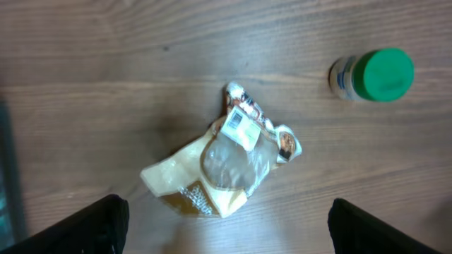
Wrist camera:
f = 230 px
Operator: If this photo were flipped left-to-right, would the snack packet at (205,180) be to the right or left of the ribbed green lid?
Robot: right
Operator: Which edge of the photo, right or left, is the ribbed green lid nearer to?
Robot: right
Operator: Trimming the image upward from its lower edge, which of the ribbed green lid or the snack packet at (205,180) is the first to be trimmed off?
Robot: the snack packet
